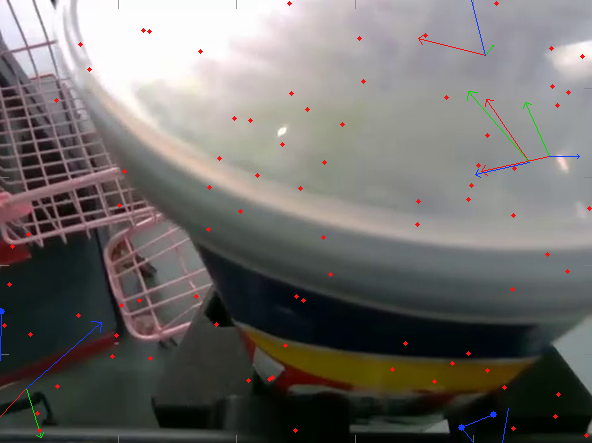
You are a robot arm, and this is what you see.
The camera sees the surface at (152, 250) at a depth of 109.1 centimetres.
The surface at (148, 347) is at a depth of 102.2 centimetres.
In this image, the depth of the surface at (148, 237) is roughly 110.3 centimetres.
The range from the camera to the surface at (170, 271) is 105.1 centimetres.
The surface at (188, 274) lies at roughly 103.9 centimetres from the camera.
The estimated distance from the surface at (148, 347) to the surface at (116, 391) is 11.8 centimetres.
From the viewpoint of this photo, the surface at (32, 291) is 94.6 centimetres away.
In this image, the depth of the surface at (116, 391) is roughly 98.0 centimetres.
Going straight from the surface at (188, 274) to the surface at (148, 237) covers 16.7 centimetres.
